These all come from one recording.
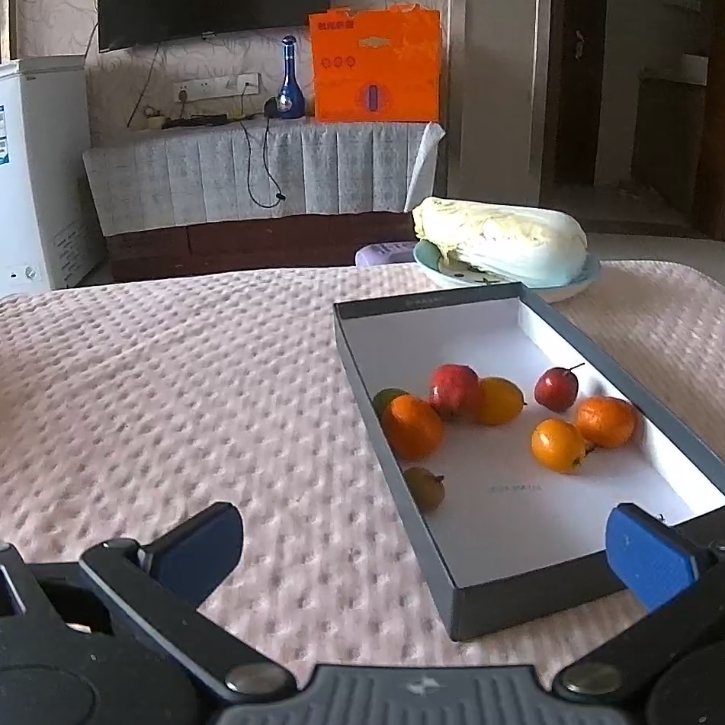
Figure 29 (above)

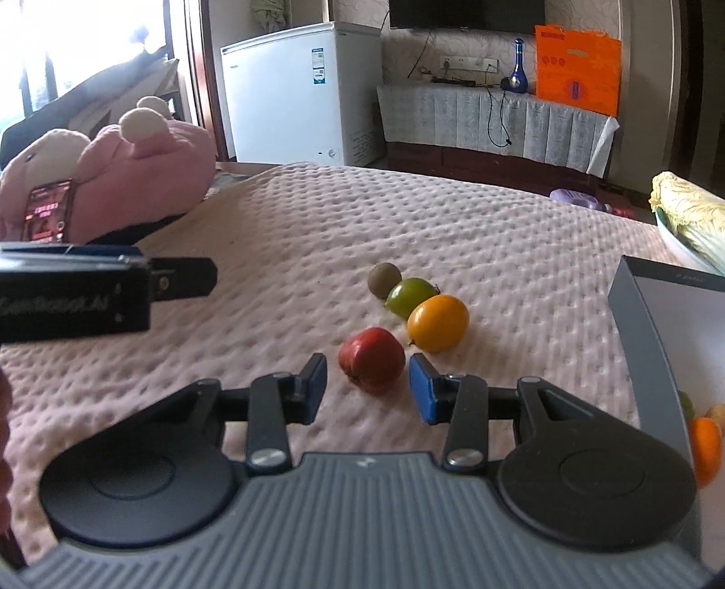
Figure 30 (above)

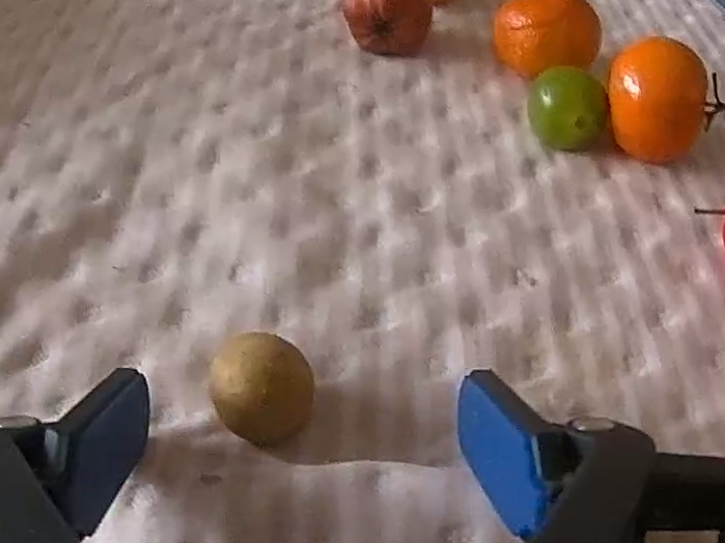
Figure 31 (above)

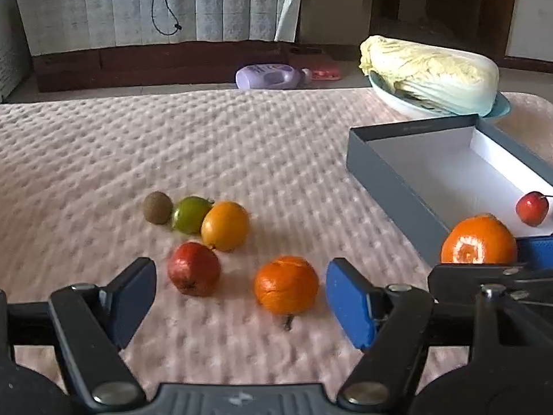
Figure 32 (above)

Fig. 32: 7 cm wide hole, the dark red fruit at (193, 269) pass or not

Yep.

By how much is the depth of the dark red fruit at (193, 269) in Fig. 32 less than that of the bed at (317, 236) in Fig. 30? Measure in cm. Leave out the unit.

6.6

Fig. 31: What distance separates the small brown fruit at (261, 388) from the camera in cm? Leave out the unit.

16.0

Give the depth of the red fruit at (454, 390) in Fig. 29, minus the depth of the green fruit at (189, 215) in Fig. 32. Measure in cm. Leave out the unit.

5.0

